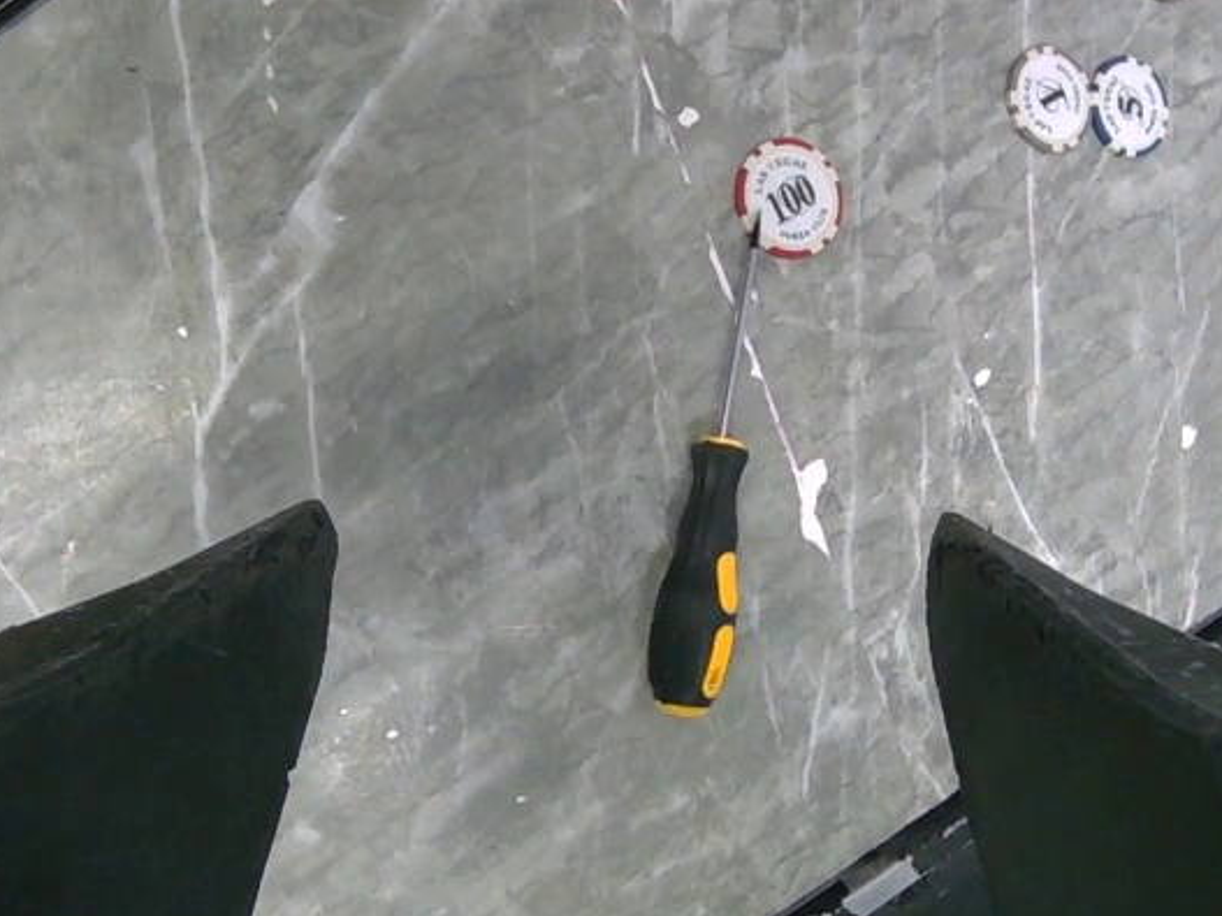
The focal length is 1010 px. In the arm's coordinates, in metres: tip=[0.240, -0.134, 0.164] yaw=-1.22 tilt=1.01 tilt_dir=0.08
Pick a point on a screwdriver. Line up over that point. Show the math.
Screwdriver: at (689, 645)
Going straight down, the gripper lands at: (445, 499)
Offset right in the picture ≈ 0.069 m
Offset up in the picture ≈ -0.042 m
Picture right, in the arm's axes = (cos(yaw), sin(yaw)) = (cos(-1.22), sin(-1.22)) = (0.344, -0.939)
Picture up, in the arm's axes = (-sin(yaw), cos(yaw)) = (0.939, 0.344)
Move = offset right · picture right + offset up · picture up = 0.069 · (0.344, -0.939) + (-0.042) · (0.939, 0.344) = (-0.016, -0.079) m
Goal = tip + move = (0.240, -0.134) + (-0.016, -0.079) = (0.224, -0.213) m
Length of the move = √((-0.016)² + (-0.079)²) = 0.081 m
Lined up before moving (within 0.02 m)? 0.081 ≥ 0.02, so no
